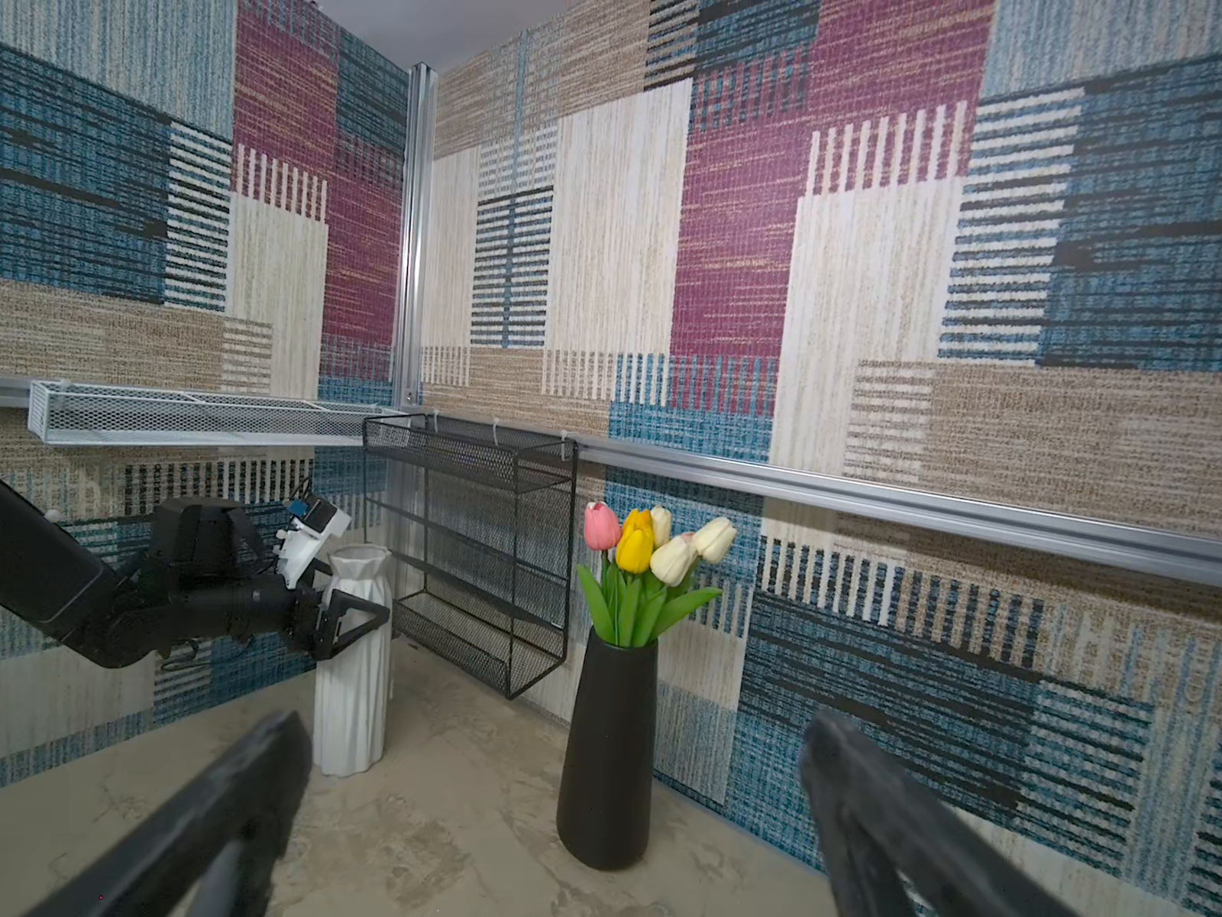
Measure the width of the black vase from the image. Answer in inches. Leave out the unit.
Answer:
3.4
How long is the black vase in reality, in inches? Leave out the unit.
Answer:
8.2
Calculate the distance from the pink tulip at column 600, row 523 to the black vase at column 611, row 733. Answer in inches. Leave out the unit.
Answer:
7.5
